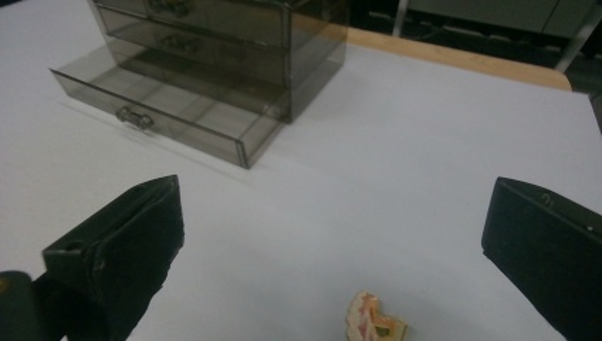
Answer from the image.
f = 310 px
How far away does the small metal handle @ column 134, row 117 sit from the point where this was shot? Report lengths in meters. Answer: 0.270 m
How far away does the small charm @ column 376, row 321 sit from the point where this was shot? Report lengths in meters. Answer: 0.162 m
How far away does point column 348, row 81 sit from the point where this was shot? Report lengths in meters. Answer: 0.341 m
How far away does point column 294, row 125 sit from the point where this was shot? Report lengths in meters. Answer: 0.289 m
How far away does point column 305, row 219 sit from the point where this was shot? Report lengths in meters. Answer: 0.217 m
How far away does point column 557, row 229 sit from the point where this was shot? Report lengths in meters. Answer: 0.067 m
